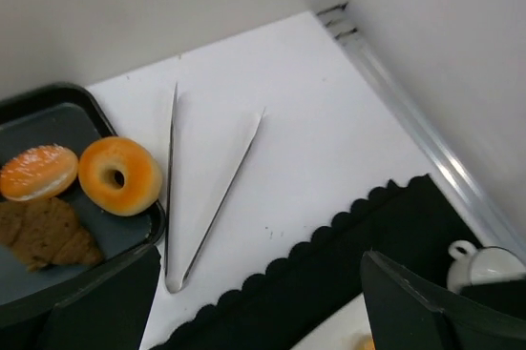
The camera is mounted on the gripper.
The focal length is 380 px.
Which of the doughnut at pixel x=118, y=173 or the brown pastry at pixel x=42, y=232 would a wiper moving upward from the image's bottom border reach sooner?
=> the brown pastry
If the picture were mirrored top-to-bottom, would the brown pastry then sit nearer the bottom edge than the doughnut?
=> no
